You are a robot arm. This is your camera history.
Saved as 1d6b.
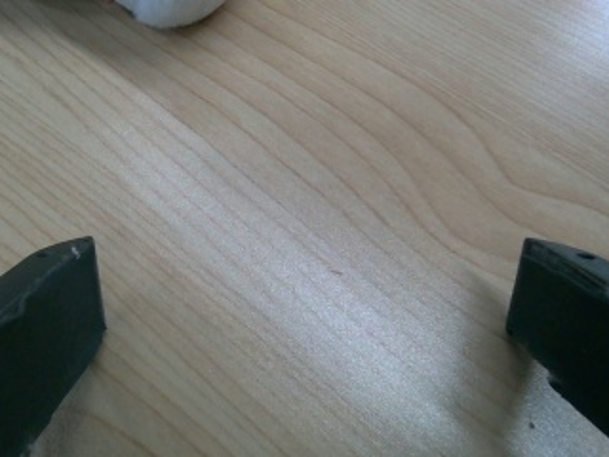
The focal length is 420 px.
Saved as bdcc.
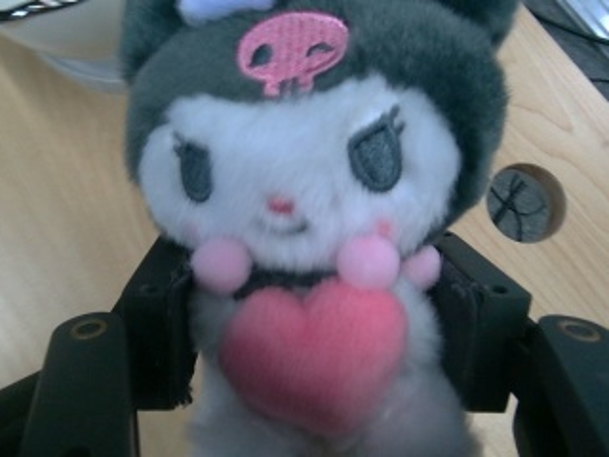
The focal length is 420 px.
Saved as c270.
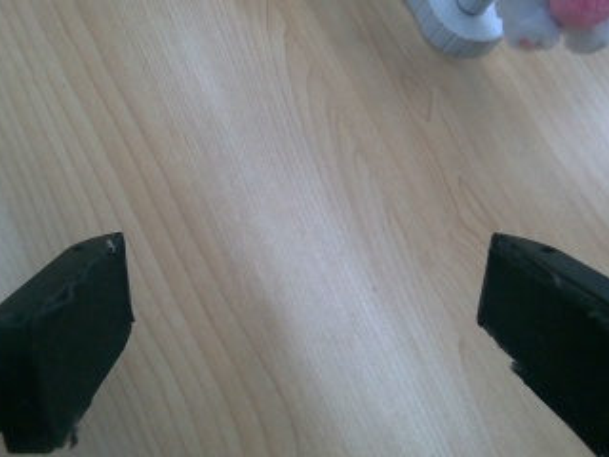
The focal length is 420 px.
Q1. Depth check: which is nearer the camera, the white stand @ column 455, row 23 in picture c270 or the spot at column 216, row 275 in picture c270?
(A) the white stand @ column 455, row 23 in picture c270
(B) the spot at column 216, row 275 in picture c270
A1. (B)

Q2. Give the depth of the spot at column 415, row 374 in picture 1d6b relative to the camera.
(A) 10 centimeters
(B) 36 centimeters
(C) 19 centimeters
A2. (A)

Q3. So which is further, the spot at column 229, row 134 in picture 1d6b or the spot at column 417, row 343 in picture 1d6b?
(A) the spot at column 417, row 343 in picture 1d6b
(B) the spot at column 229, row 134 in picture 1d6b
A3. (B)

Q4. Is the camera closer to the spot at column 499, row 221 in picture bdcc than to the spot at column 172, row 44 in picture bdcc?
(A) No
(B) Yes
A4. (A)

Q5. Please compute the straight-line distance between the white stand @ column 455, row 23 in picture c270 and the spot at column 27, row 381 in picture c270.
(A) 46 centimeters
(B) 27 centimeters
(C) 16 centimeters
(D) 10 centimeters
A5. (B)

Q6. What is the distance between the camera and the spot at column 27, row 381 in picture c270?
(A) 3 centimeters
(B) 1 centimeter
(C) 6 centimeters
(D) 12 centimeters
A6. (C)

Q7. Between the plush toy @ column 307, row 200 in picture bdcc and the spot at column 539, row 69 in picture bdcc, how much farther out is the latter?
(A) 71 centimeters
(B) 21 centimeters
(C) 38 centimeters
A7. (B)

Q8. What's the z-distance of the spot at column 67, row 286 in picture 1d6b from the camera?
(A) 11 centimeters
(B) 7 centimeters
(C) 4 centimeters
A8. (B)

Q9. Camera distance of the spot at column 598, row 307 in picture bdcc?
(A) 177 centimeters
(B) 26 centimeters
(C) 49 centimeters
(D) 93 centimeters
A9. (B)

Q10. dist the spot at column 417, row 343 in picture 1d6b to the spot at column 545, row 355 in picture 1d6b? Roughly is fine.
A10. 3 centimeters

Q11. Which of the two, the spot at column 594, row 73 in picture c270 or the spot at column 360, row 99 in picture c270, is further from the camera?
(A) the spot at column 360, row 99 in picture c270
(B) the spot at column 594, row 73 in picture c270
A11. (B)

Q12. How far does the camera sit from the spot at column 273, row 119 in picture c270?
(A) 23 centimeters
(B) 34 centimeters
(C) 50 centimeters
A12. (A)

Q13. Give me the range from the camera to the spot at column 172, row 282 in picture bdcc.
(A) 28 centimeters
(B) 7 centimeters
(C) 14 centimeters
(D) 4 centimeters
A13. (B)

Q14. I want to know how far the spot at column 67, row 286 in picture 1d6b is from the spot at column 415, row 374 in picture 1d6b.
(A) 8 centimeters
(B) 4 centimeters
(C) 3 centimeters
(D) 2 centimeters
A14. (A)

